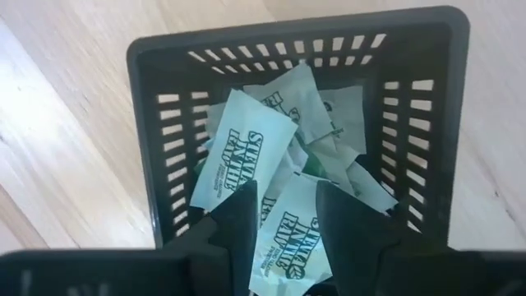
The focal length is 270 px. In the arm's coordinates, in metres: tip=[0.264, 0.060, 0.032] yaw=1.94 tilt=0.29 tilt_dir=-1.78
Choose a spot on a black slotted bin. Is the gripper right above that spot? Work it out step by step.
Black slotted bin: pixel (156, 123)
Spot straight below the gripper: (289, 188)
Offset right in the image ~ -0.055 m
Offset up in the image ~ 0.028 m
Image right, in the arm's axes = (cos(yaw), sin(yaw)) = (cos(1.94), sin(1.94)) = (-0.361, 0.933)
Image up, in the arm's axes = (-sin(yaw), cos(yaw)) = (-0.933, -0.361)
Move = offset right * image right + offset up * image up = -0.055 * (-0.361, 0.933) + 0.028 * (-0.933, -0.361) = (-0.006, -0.061) m
New position = tip + move = (0.264, 0.060) + (-0.006, -0.061) = (0.258, -0.001) m
Distance to move = sqrt((-0.006)**2 + (-0.061)**2) = 0.061 m
Lined up (within 0.02 m)? 0.061 >= 0.02, so no
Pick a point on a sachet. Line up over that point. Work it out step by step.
Sachet: pixel (289, 238)
Spot straight below the gripper: (289, 188)
Offset right in the image ~ 0.000 m
Offset up in the image ~ -0.024 m
Image right, in the arm's axes = (cos(yaw), sin(yaw)) = (cos(1.94), sin(1.94)) = (-0.361, 0.933)
Image up, in the arm's axes = (-sin(yaw), cos(yaw)) = (-0.933, -0.361)
Move = offset right * image right + offset up * image up = 0.000 * (-0.361, 0.933) + (-0.024) * (-0.933, -0.361) = (0.022, 0.009) m
New position = tip + move = (0.264, 0.060) + (0.022, 0.009) = (0.286, 0.069) m
Distance to move = sqrt(0.022**2 + 0.009**2) = 0.024 m
Lined up already (within 0.02 m)? 0.024 >= 0.02, so no
